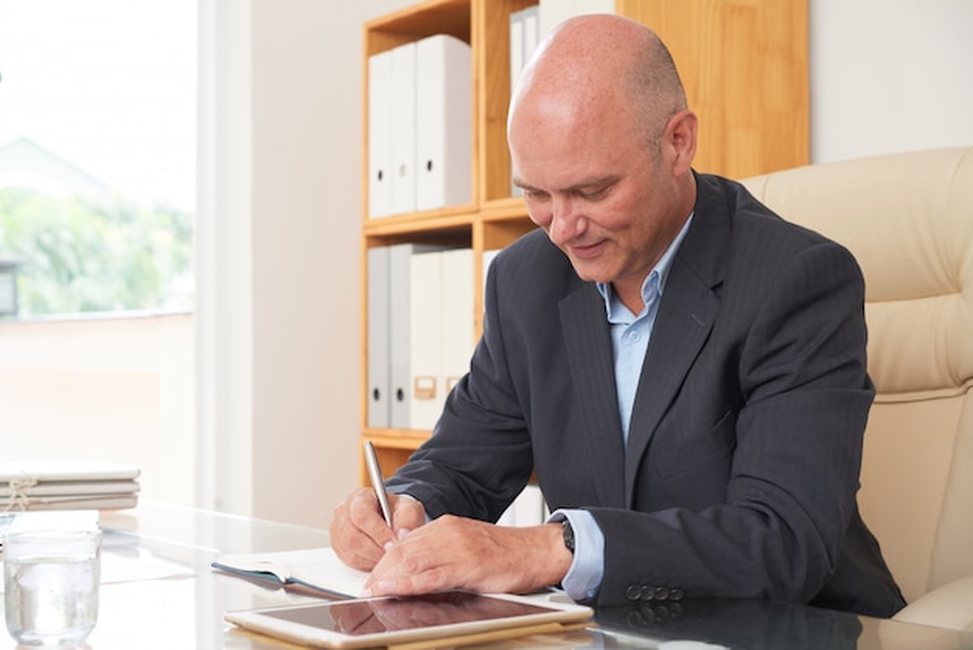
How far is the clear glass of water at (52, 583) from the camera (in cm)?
91.9
